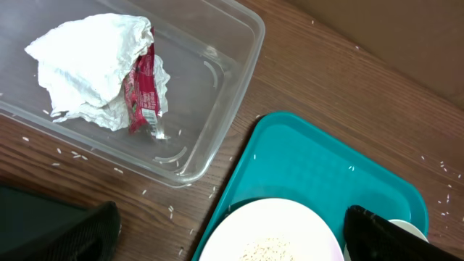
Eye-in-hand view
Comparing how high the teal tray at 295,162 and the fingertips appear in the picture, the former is higher.
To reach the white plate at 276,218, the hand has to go right.
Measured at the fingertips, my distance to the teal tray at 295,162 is 0.250 meters.
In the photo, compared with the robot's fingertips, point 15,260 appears lower.
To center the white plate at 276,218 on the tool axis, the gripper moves 0.054 meters right and 0.152 meters down.
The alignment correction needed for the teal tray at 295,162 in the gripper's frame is 0.088 meters right and 0.112 meters down.
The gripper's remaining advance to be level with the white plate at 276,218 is 0.142 meters.
